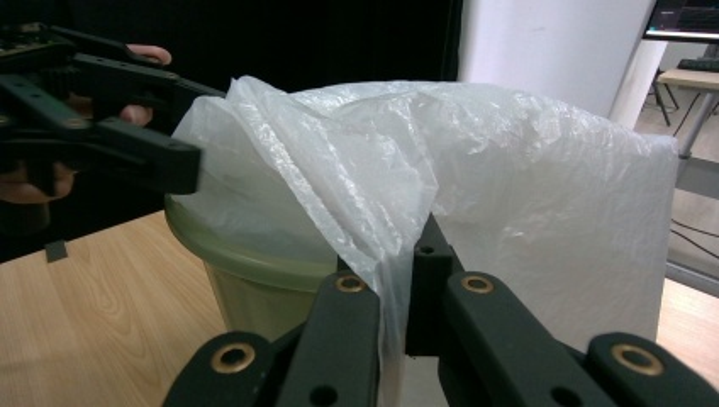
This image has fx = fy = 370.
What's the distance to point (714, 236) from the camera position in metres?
about 1.65 m

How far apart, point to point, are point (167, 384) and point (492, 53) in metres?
about 1.80 m

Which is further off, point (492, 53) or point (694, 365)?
point (492, 53)

